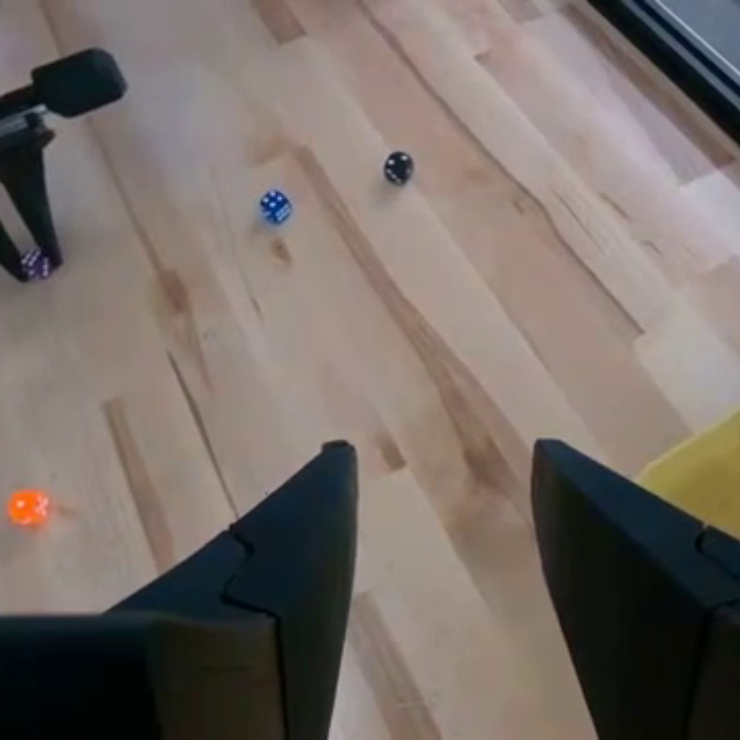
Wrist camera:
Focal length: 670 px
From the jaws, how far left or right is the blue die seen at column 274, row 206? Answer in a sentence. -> The side offset from the fingertips to the blue die seen at column 274, row 206 works out to 8.3 cm left.
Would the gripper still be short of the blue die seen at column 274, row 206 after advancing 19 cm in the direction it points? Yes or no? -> Yes.
